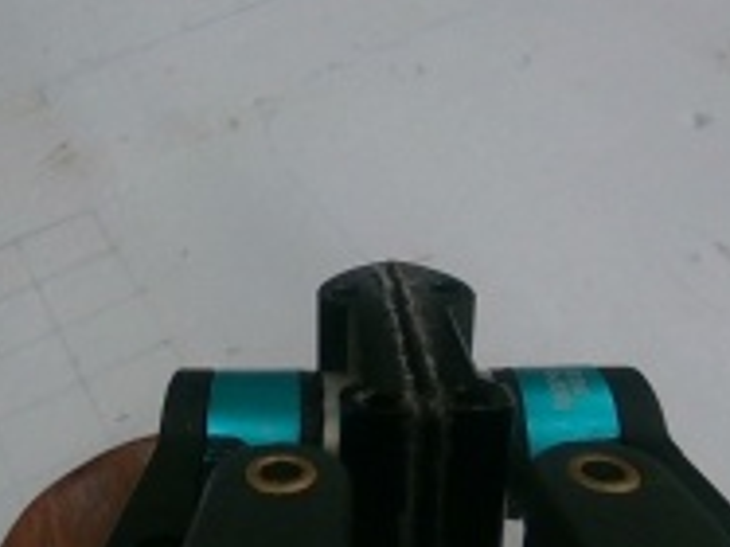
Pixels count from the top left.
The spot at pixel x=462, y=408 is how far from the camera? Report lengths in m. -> Looks like 0.075 meters.
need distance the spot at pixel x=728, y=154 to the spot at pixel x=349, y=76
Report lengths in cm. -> 11.8 centimeters or so.
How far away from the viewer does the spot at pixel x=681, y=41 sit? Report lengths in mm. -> That's 288 millimeters.
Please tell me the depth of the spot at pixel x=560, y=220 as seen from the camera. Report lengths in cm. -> That's 23.4 centimeters.
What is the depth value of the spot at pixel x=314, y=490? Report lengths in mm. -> About 65 millimeters from the camera.
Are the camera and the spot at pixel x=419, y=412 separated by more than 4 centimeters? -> Yep.
